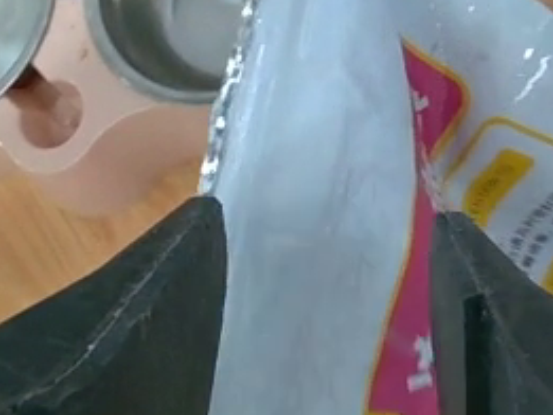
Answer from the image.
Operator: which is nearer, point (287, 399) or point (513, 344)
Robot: Point (513, 344)
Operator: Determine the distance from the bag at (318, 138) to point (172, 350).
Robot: 6.6 centimetres
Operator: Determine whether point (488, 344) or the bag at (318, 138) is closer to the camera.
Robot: Point (488, 344)
